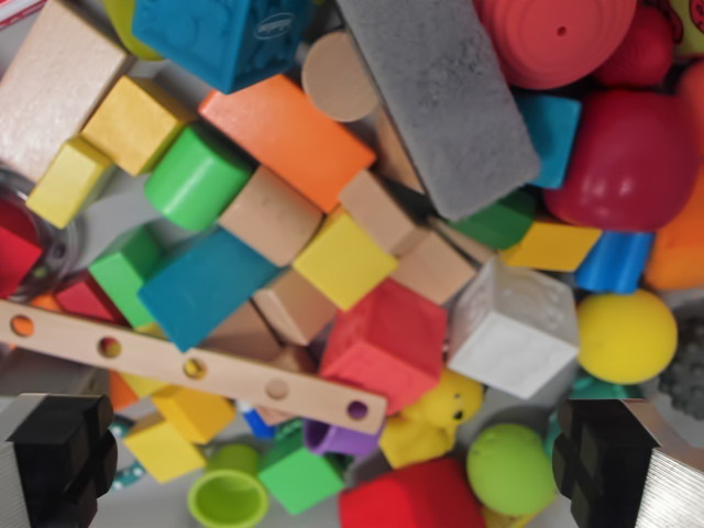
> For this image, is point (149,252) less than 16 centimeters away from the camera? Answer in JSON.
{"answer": false}
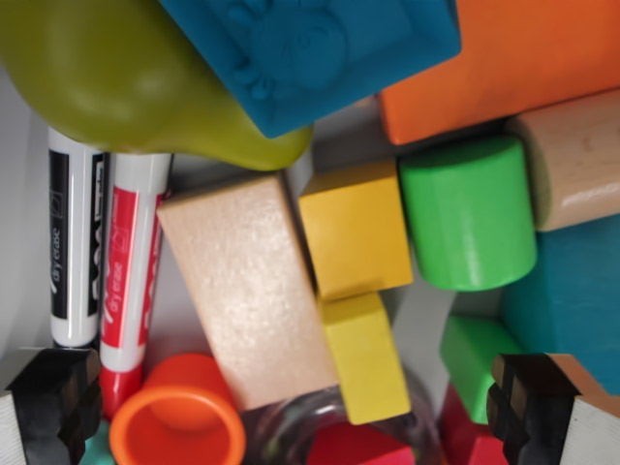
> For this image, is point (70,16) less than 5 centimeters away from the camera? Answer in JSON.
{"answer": false}
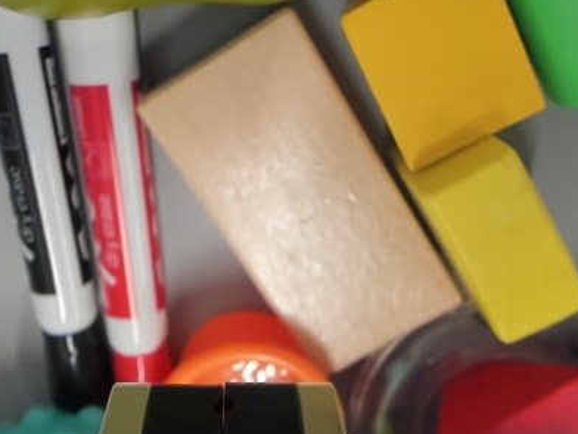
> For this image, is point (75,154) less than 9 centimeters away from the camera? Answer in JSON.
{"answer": false}
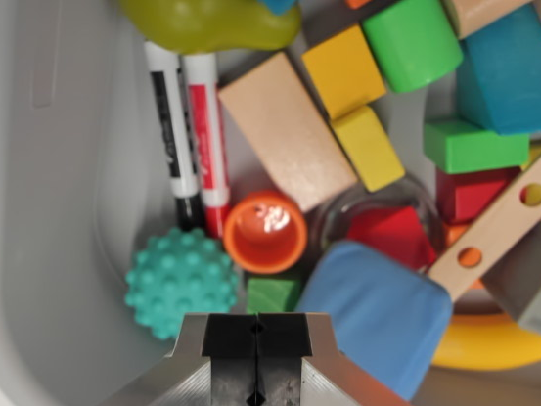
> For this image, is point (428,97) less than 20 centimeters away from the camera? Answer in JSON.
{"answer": false}
